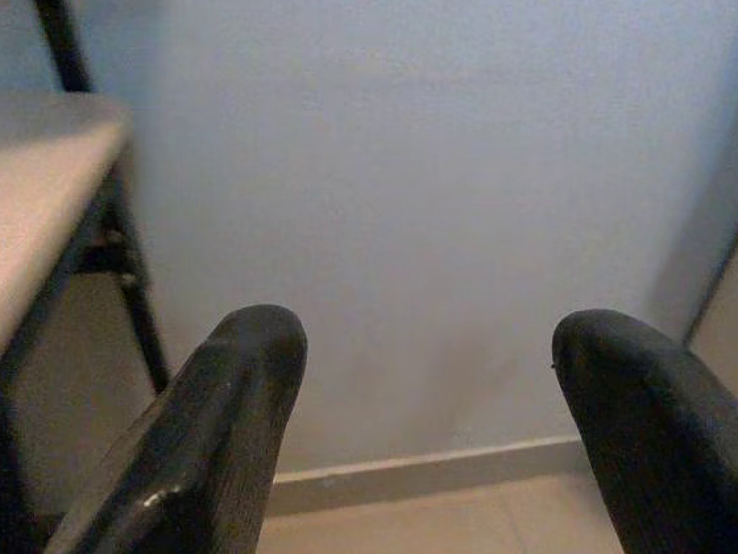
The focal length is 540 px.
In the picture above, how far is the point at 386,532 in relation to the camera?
0.89 meters

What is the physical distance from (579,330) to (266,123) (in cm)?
47.7

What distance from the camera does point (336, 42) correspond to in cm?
48.9

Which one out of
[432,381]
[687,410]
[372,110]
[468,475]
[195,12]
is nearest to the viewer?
[687,410]

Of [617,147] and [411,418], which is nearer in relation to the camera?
[617,147]

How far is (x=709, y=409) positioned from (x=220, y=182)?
0.53m

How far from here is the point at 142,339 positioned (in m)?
0.58

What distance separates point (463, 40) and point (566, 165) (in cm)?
19.0

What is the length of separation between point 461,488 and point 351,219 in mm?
564

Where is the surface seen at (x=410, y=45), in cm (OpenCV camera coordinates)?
(3.9, -21.6, 49.9)

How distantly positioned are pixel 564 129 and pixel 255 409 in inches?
22.63

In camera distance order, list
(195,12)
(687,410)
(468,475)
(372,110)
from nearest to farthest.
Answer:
(687,410) → (195,12) → (372,110) → (468,475)

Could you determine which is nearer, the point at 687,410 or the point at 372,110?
the point at 687,410

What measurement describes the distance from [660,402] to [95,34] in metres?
0.51

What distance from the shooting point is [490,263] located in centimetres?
66.1

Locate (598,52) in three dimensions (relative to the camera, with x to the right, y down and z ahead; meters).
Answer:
(0.231, -0.226, 0.527)

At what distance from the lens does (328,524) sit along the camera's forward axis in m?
0.90

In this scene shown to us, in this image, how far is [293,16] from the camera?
1.542ft

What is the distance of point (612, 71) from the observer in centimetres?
54.0

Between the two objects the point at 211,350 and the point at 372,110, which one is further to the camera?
the point at 372,110

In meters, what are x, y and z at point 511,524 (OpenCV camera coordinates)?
(0.239, 0.413, 0.880)

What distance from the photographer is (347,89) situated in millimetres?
514

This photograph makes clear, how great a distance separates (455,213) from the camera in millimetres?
612
